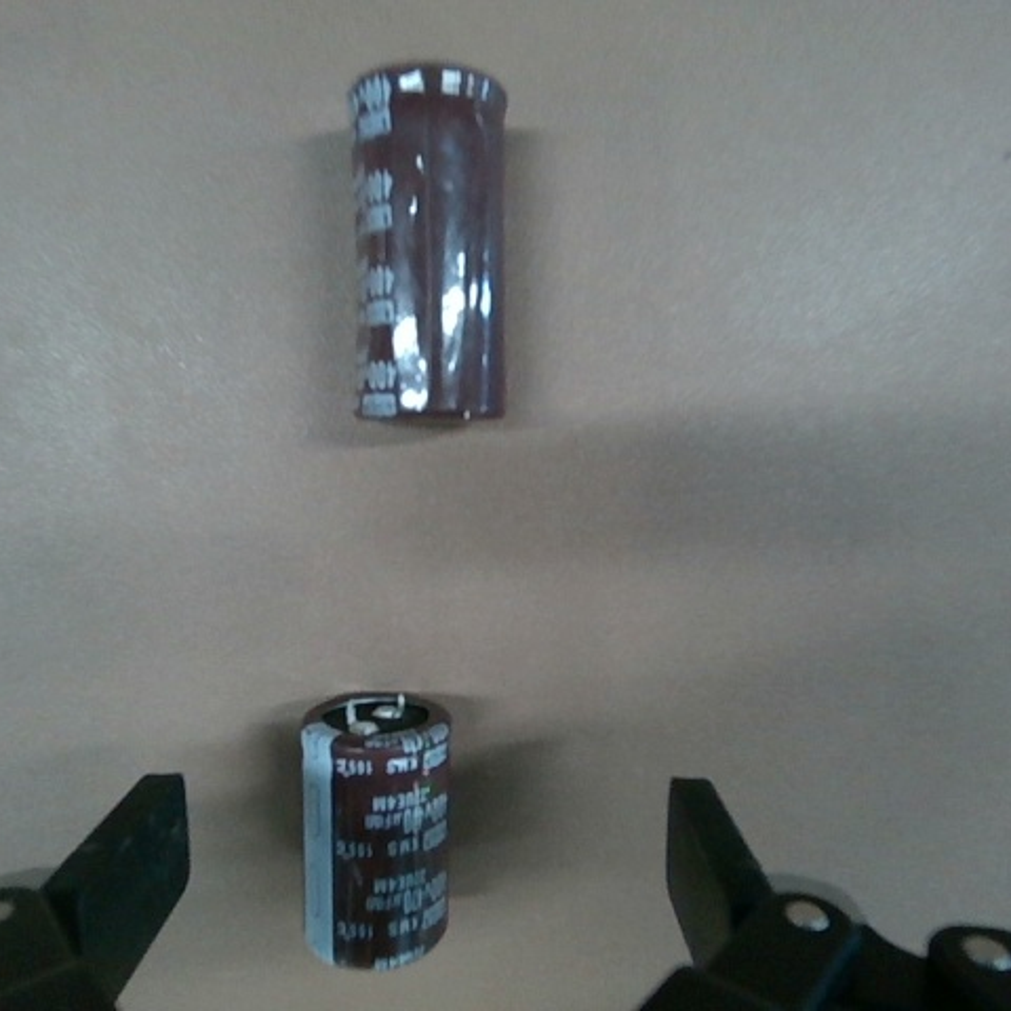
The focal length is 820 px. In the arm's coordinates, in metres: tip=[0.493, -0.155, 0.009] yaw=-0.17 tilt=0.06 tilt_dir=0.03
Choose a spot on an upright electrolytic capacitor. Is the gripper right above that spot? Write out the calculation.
Upright electrolytic capacitor: pixel (378, 833)
Where the gripper would land: (427, 823)
Offset right in the image ≈ -0.009 m
Offset up in the image ≈ 0.003 m
Image right, in the arm's axes = (cos(yaw), sin(yaw)) = (cos(-0.17), sin(-0.17)) = (0.986, -0.169)
Image up, in the arm's axes = (-sin(yaw), cos(yaw)) = (0.169, 0.986)
Move = offset right × image right + offset up × image up = -0.009 × (0.986, -0.169) + 0.003 × (0.169, 0.986) = (-0.008, 0.004) m
Goal = tip + move = (0.493, -0.155) + (-0.008, 0.004) = (0.485, -0.151) m
Distance to move = √((-0.008)² + 0.004²) = 0.009 m
Lined up (within 0.02 m)? 0.009 < 0.02, so yes
